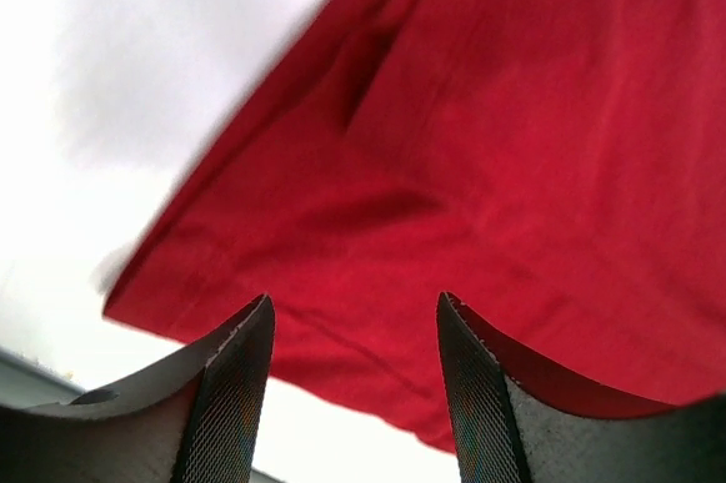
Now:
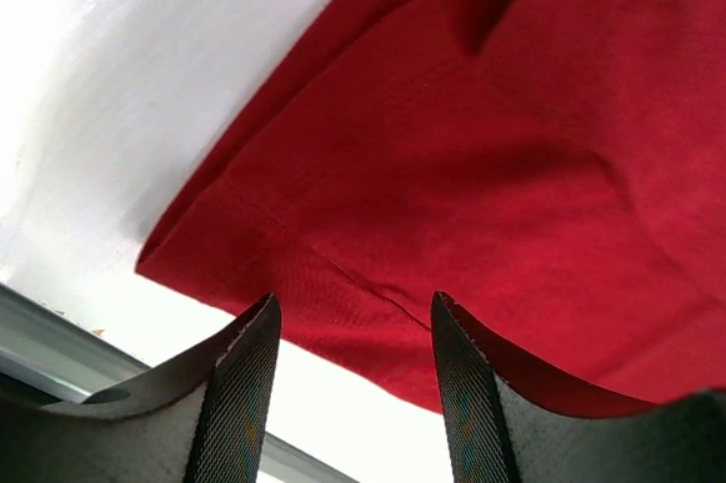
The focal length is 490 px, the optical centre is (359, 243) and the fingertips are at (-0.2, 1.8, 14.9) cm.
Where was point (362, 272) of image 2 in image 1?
[285, 301]
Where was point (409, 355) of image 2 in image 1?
[335, 365]
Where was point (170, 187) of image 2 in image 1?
[125, 254]
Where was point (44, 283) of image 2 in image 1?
[22, 336]
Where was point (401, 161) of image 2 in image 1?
[304, 214]
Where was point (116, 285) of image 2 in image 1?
[84, 331]
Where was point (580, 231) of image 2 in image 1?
[446, 254]
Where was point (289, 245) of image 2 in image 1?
[225, 284]
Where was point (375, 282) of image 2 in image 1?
[298, 308]
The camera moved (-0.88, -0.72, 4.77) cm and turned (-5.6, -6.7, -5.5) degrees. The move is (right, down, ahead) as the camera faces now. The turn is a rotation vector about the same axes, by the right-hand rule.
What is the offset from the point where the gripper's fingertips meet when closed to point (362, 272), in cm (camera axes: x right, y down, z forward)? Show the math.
In image 1: (285, 301)
Lens distortion: small
Corrected for the turn = (285, 301) rotated by (5.6, 6.7, 5.5) degrees = (340, 248)
Disparity in y = 248 - 272 = -24 px
Pixels from centre = 248 - 243 = 5 px
Depth = (focal length * move down - pixels from centre * move ahead) / disparity = (490 * (-0.72) - 5 * 4.77) / (-24) = (-352.8 - 23.85) / (-24) = -376.65 / (-24) = 15.7 cm
Right of the camera = (x - centre x) * depth / focal length = (362 - 359) * 15.7 / 490 = 0.1 cm
Down from the camera = (y - centre y) * depth / focal length = (272 - 243) * 15.7 / 490 = 0.9 cm
From the fingertips = (right, down, depth) - fingertips = (0.1, 0.9, 15.7) - (-0.2, 1.8, 14.9) = (0.3, -0.9, 0.8) cm
Between the fingers? maybe
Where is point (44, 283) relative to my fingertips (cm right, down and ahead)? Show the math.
In image 1: (22, 336)
Lens distortion: small
Corrected for the turn = (22, 336) rotated by (5.6, 6.7, 5.5) degrees = (99, 255)
Disparity in x = 99 - 44 = 55 px
Pixels from centre = 99 - 359 = -260 px
Depth = (focal length * move right - pixels from centre * move ahead) / disparity = (490 * (-0.88) - (-260) * 4.77) / 55 = (-431.2 - (-1240.2)) / 55 = 809 / 55 = 14.7 cm
Right of the camera: about -9.6 cm
Down from the camera: about 1.2 cm
From the fingertips = (right, down, depth) - fingertips = (-9.6, 1.2, 14.7) - (-0.2, 1.8, 14.9) = (-9.4, -0.6, -0.2) cm
Between the fingers? no
